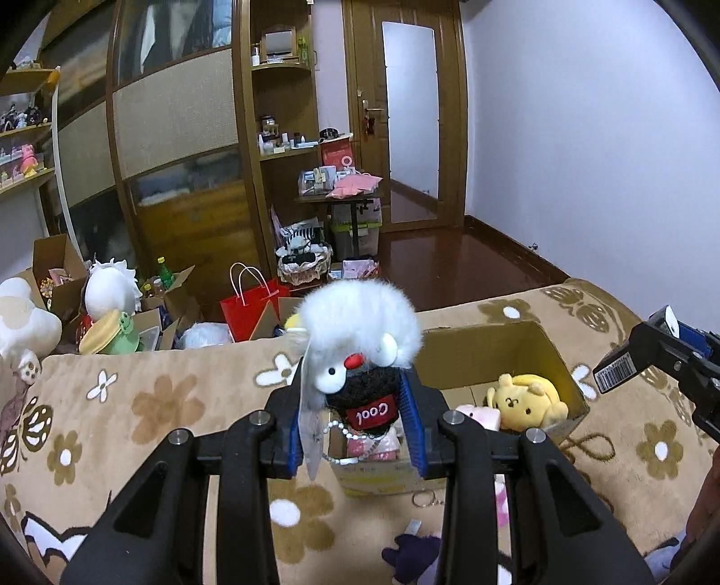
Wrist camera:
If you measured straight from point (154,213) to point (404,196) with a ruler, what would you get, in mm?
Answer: The distance is about 1664 millimeters.
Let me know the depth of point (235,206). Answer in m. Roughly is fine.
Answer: Approximately 1.19 meters.
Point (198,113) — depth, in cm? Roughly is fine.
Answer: Close to 85 centimeters.
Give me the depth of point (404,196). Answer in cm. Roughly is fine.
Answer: Around 196 centimeters.
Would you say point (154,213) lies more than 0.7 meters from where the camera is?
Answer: yes
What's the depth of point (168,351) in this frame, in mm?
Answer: Estimated at 432 millimeters.
